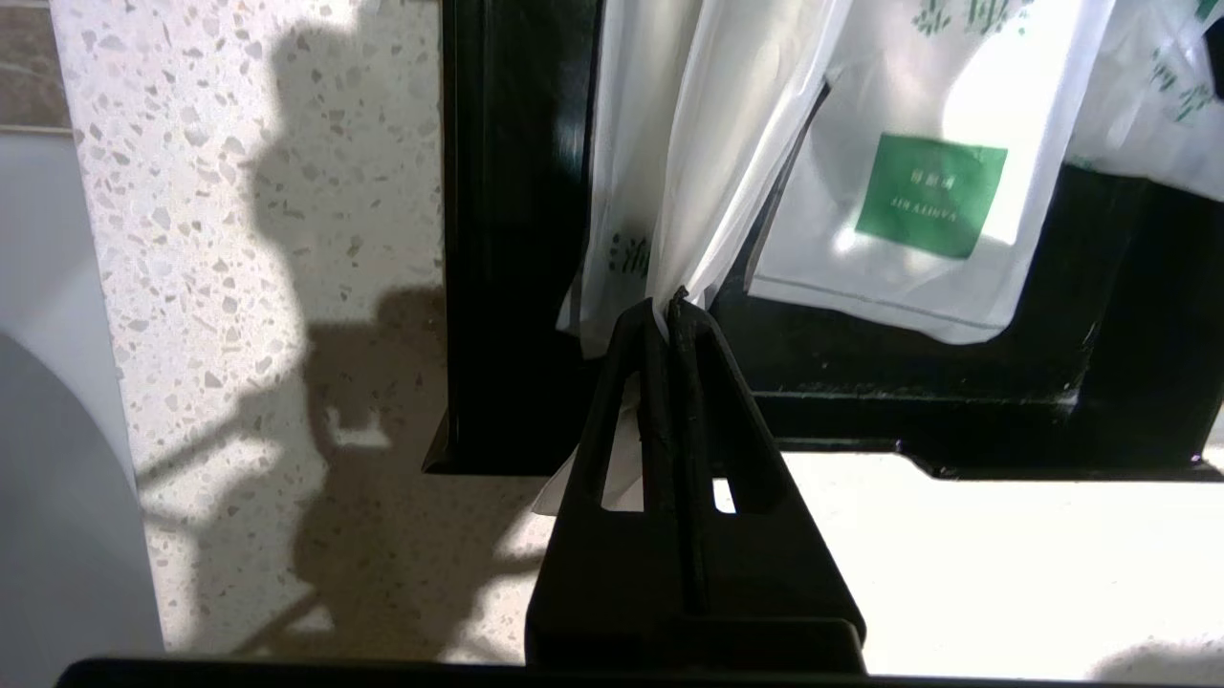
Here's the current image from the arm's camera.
width across the green label at (918,221) ... 3 cm.
